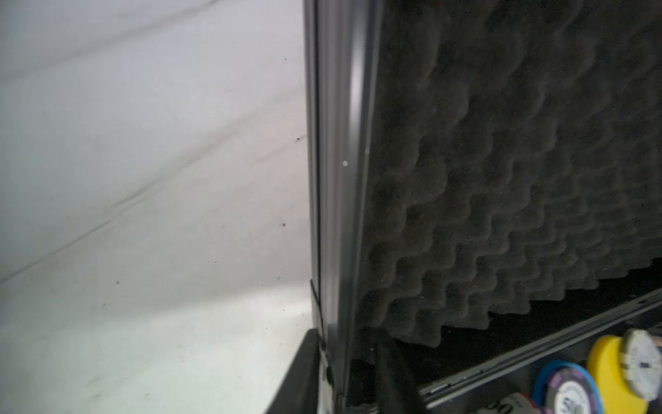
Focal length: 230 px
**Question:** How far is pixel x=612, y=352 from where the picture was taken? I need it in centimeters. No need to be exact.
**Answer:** 13 cm.

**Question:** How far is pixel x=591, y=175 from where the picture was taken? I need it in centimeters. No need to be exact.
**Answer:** 9 cm.

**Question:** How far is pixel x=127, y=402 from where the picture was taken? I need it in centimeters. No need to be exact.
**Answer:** 13 cm.

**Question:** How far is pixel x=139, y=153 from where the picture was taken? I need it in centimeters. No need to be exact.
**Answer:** 15 cm.

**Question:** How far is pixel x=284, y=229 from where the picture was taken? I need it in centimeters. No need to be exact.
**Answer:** 16 cm.

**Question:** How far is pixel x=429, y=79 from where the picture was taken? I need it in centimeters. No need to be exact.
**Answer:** 6 cm.

